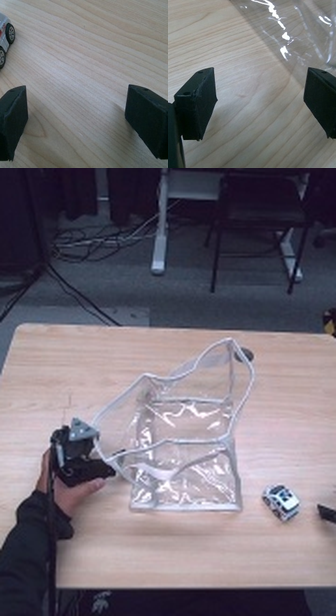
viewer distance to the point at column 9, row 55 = 12.5 centimetres.
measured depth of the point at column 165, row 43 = 15.0 centimetres.
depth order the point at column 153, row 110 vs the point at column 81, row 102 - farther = The point at column 81, row 102.
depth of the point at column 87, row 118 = 10.5 centimetres.
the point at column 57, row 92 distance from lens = 11.2 centimetres.
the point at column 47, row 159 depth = 8.9 centimetres.
